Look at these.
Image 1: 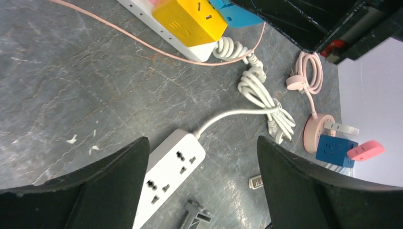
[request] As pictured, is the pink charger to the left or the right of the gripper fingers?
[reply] right
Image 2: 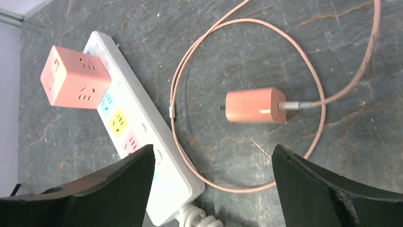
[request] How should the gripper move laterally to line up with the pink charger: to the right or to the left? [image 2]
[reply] left
